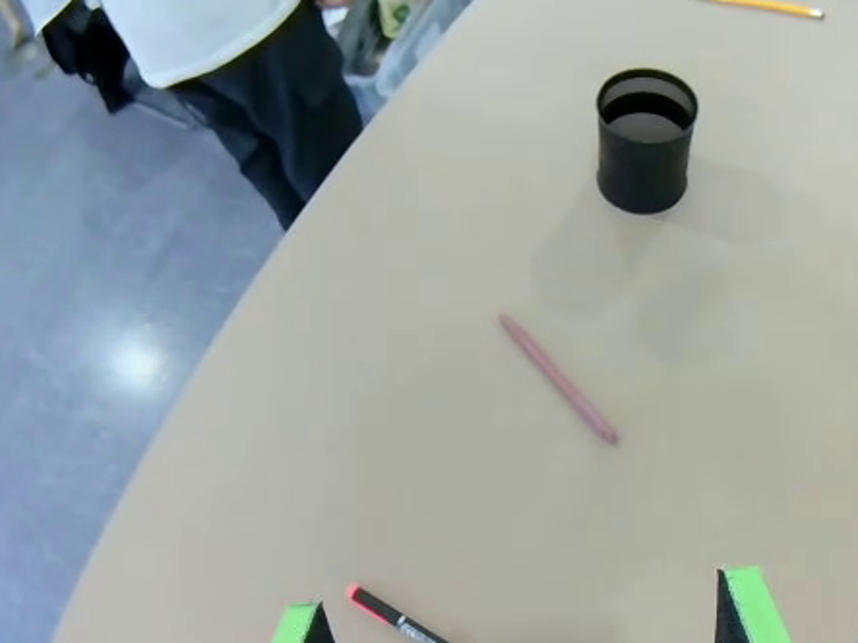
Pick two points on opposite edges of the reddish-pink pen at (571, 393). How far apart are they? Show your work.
True span ≈ 14.3 cm
Edge pixels: (501, 315), (615, 442)
Span in pixels = sqrt((615 - 501)^2 + (442 - 315)^2) = 171 px
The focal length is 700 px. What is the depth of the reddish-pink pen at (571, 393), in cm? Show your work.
Distance = focal length * true span / span in pixels = 700 * 14.3 / 171 = 58.5 cm
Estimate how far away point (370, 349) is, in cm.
59.1
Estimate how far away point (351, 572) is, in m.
0.531
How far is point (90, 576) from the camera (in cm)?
55.6
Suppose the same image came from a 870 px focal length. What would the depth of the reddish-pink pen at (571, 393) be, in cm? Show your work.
Distance = focal length * true span / span in pixels = 870 * 14.3 / 171 = 72.8 cm
